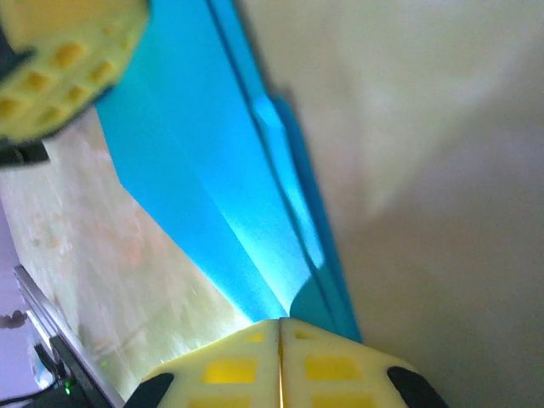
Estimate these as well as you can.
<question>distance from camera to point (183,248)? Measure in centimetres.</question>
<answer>12.3</answer>
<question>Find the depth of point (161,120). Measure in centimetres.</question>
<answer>11.0</answer>
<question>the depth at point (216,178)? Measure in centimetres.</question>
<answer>9.7</answer>
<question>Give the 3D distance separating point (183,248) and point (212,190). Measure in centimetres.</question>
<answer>3.5</answer>
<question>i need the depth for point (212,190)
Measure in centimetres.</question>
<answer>10.0</answer>
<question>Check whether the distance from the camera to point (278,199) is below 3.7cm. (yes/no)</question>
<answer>no</answer>
